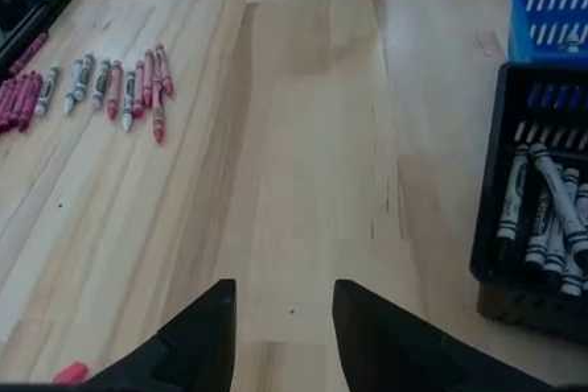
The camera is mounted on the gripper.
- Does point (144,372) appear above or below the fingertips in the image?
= below
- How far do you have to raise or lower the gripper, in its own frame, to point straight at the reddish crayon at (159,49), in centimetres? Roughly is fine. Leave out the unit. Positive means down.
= -8
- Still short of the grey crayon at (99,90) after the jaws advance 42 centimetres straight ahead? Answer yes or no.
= no
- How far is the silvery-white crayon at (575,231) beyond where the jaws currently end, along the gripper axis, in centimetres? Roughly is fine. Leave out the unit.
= 10
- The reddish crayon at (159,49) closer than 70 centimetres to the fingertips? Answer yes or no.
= yes
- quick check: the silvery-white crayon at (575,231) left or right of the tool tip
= right
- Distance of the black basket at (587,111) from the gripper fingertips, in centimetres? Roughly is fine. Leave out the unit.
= 24
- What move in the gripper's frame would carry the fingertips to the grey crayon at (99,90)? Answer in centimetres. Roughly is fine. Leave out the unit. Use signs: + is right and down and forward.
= -16, -4, 32
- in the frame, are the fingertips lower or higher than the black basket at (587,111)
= lower
